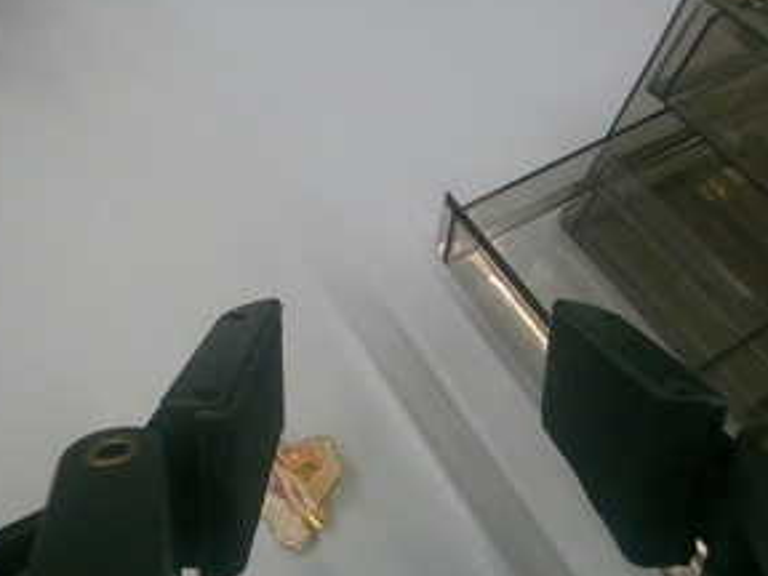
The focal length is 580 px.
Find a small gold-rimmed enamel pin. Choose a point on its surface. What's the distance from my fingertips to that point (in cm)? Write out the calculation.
Where the fingertips would meet: pixel (399, 340), depth ≈ 11.2 cm
Small gold-rimmed enamel pin: pixel (305, 476), depth ≈ 17.4 cm
Ahead = object depth - fingertip depth = 17.4 - 11.2 = 6.2 cm
Right of the fingertips ≈ -2.3 cm
Down from the fingertips ≈ 4.4 cm
Straight-line distance = sqrt(ahead^2 + right^2 + down^2) = sqrt(6.2^2 + (-2.3)^2 + 4.4^2) = 7.9 cm
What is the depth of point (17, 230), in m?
0.225
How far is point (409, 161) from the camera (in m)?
0.259
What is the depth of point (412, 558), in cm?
17.4
